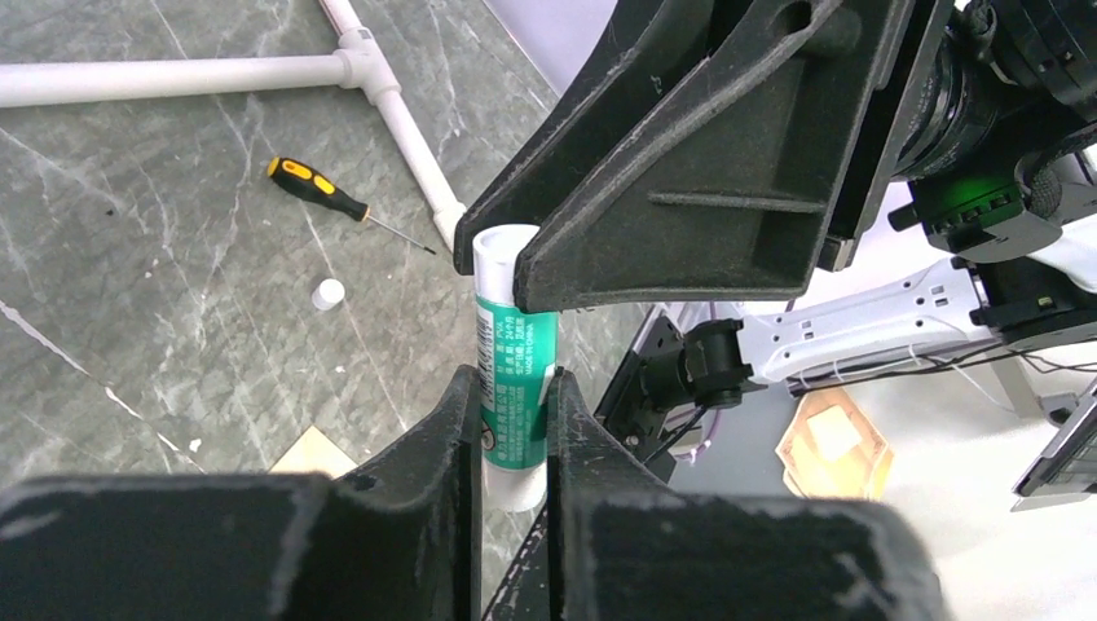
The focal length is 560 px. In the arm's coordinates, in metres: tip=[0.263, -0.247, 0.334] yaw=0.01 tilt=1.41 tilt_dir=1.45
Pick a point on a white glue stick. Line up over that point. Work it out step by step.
White glue stick: pixel (515, 335)
Spot straight below the gripper: (246, 509)
Offset right in the picture ≈ -0.018 m (as if seen from straight overhead; perspective puts the point's pixel right of the landing spot)
Offset up in the picture ≈ 0.000 m
Picture right, in the arm's axes = (cos(yaw), sin(yaw)) = (cos(0.01), sin(0.01)) = (1.000, 0.010)
Picture up, in the arm's axes = (-sin(yaw), cos(yaw)) = (-0.010, 1.000)
Move = offset right * picture right + offset up * picture up = -0.018 * (1.000, 0.010) + 0.000 * (-0.010, 1.000) = (-0.018, 0.000) m
Target = tip + move = (0.263, -0.247) + (-0.018, 0.000) = (0.245, -0.247) m
Length of the move = sqrt((-0.018)^2 + 0.000^2) = 0.018 m
Lined up already (within 0.02 m)? 0.018 < 0.02, so yes
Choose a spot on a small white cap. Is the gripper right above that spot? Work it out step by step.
Small white cap: pixel (329, 294)
Spot straight below the gripper: (246, 509)
Offset right in the picture ≈ 0.018 m
Offset up in the picture ≈ 0.161 m
Picture right, in the arm's axes = (cos(yaw), sin(yaw)) = (cos(0.01), sin(0.01)) = (1.000, 0.010)
Picture up, in the arm's axes = (-sin(yaw), cos(yaw)) = (-0.010, 1.000)
Move = offset right * picture right + offset up * picture up = 0.018 * (1.000, 0.010) + 0.161 * (-0.010, 1.000) = (0.016, 0.161) m
Target = tip + move = (0.263, -0.247) + (0.016, 0.161) = (0.279, -0.086) m
Length of the move = sqrt(0.016^2 + 0.161^2) = 0.162 m
Lined up (within 0.02 m)? 0.162 >= 0.02, so no
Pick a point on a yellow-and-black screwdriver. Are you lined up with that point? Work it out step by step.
Yellow-and-black screwdriver: pixel (295, 175)
Spot straight below the gripper: (246, 509)
Offset right in the picture ≈ -0.029 m (as if seen from straight overhead; perspective puts the point's pixel right of the landing spot)
Offset up in the picture ≈ 0.250 m
Picture right, in the arm's axes = (cos(yaw), sin(yaw)) = (cos(0.01), sin(0.01)) = (1.000, 0.010)
Picture up, in the arm's axes = (-sin(yaw), cos(yaw)) = (-0.010, 1.000)
Move = offset right * picture right + offset up * picture up = -0.029 * (1.000, 0.010) + 0.250 * (-0.010, 1.000) = (-0.032, 0.250) m
Target = tip + move = (0.263, -0.247) + (-0.032, 0.250) = (0.231, 0.003) m
Length of the move = sqrt((-0.032)^2 + 0.250^2) = 0.252 m
Lined up (within 0.02 m)? 0.252 >= 0.02, so no
